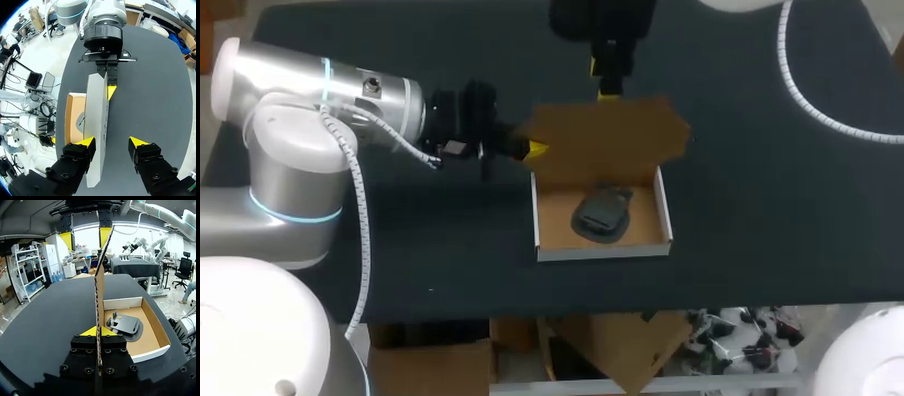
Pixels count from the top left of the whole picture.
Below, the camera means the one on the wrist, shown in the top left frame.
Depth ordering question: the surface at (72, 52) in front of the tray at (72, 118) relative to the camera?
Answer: nope
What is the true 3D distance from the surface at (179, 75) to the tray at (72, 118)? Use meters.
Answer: 0.58 metres
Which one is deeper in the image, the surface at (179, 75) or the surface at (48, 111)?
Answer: the surface at (48, 111)
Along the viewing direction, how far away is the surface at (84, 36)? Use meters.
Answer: 0.12 metres
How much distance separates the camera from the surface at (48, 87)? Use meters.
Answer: 0.98 metres
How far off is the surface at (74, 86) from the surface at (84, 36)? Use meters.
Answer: 0.23 metres
